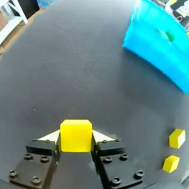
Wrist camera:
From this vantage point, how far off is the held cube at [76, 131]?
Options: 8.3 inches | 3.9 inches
3.9 inches
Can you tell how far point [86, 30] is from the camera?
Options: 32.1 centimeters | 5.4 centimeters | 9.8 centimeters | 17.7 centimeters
17.7 centimeters
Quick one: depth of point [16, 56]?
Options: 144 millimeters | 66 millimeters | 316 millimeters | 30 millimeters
144 millimeters
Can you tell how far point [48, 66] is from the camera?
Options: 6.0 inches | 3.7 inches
6.0 inches
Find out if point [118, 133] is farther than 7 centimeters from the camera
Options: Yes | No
Yes
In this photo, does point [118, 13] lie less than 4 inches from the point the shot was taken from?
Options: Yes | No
No
